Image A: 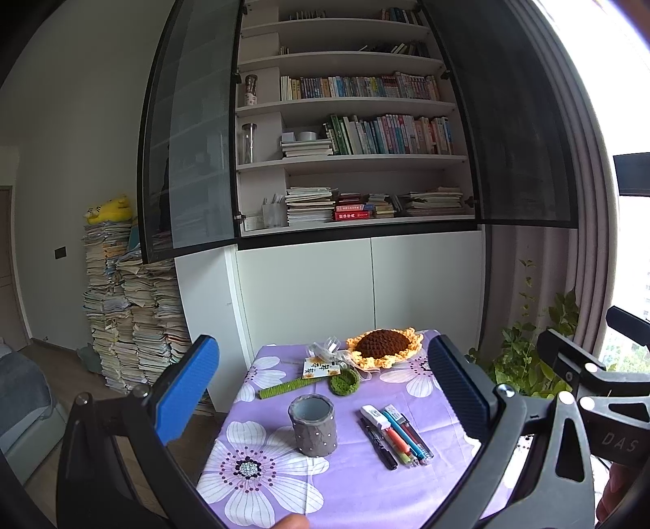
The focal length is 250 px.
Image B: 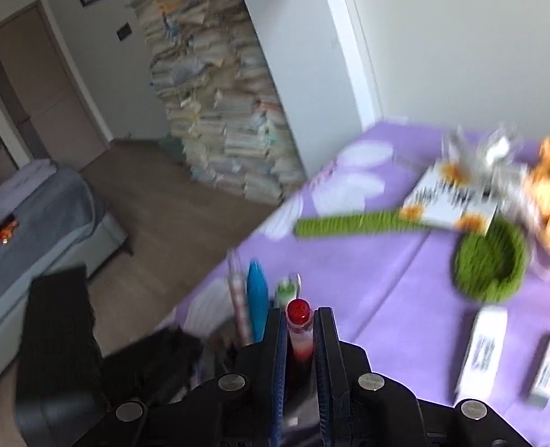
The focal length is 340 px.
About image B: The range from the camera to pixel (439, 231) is 298 mm.
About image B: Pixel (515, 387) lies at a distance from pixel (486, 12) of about 580 mm.
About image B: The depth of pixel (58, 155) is 3137 mm.
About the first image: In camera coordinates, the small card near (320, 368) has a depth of 578 mm.
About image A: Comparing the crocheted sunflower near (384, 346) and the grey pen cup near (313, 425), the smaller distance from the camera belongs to the grey pen cup.
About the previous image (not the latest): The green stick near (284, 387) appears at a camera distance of 527 mm.
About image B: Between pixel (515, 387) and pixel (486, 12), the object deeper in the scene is pixel (486, 12).
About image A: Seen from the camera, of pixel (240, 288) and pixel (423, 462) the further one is pixel (240, 288).
